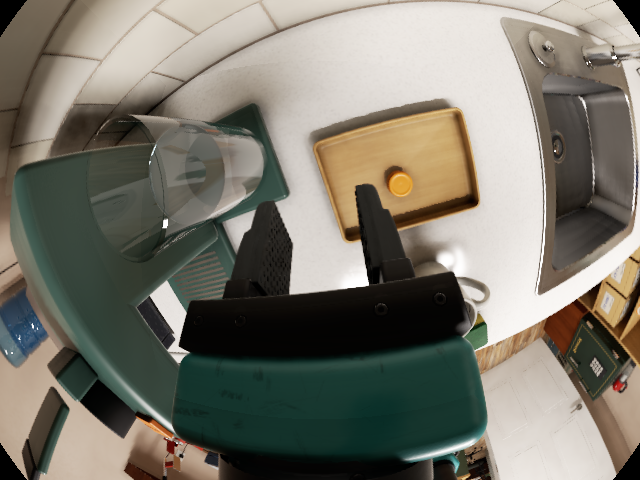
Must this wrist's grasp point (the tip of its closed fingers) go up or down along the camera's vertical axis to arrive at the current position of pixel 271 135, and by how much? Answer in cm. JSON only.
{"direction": "up", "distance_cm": 11.8}

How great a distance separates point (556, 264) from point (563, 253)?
0.053 m

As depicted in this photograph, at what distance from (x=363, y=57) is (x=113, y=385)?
42.0cm

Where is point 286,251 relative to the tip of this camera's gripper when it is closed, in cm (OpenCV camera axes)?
(-1.9, 1.9, -0.2)

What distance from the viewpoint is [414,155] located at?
0.248 meters

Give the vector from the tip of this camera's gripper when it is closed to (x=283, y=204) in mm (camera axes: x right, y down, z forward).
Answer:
(-48, -34, 163)

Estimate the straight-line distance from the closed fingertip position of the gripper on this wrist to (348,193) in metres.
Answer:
0.156

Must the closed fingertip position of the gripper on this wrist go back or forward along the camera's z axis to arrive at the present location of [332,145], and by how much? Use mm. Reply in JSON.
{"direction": "forward", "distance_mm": 125}

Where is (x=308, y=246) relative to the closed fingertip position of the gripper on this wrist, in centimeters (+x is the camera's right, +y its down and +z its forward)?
(-1.6, 2.2, 18.2)

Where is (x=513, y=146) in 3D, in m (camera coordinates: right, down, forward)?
(0.275, -0.133, 0.222)

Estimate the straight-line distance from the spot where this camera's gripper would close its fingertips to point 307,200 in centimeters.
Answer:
16.3

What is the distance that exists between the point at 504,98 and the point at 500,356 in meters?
2.439

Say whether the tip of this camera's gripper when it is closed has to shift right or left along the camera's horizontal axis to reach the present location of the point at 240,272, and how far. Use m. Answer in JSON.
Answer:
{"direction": "left", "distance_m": 0.033}

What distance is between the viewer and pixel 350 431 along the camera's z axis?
0.130 ft

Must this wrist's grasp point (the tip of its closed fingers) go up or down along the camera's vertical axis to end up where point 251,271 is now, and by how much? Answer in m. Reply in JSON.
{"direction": "down", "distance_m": 0.025}

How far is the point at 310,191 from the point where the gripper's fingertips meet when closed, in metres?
0.161

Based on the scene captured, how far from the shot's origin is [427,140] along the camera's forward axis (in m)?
0.239

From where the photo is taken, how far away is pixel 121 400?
118 mm

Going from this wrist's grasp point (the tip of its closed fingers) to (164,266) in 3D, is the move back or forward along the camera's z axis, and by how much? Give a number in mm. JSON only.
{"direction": "forward", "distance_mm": 55}

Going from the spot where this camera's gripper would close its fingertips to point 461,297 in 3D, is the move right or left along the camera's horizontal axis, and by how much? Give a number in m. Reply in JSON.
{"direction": "right", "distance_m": 0.041}
